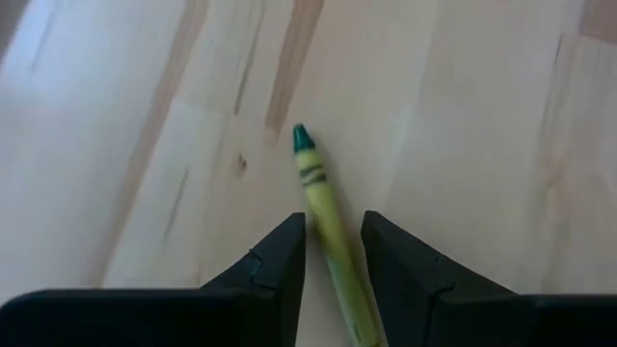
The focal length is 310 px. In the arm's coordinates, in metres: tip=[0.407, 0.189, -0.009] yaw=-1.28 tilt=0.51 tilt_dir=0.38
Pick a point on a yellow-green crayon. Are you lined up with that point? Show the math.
Yellow-green crayon: pixel (318, 189)
Spot straight below the gripper: (339, 230)
Error right in the image ≈ -0.007 m
Error up in the image ≈ 0.011 m
Image right, in the arm's axes = (cos(yaw), sin(yaw)) = (cos(-1.28), sin(-1.28)) = (0.287, -0.958)
Image up, in the arm's axes = (-sin(yaw), cos(yaw)) = (0.958, 0.287)
Move = error right · image right + error up · image up = -0.007 · (0.287, -0.958) + 0.011 · (0.958, 0.287) = (0.009, 0.010) m
Target = tip + move = (0.407, 0.189) + (0.009, 0.010) = (0.416, 0.199) m
Distance to move = √(0.009² + 0.010²) = 0.013 m
Lined up (within 0.02 m)? 0.013 < 0.02, so yes
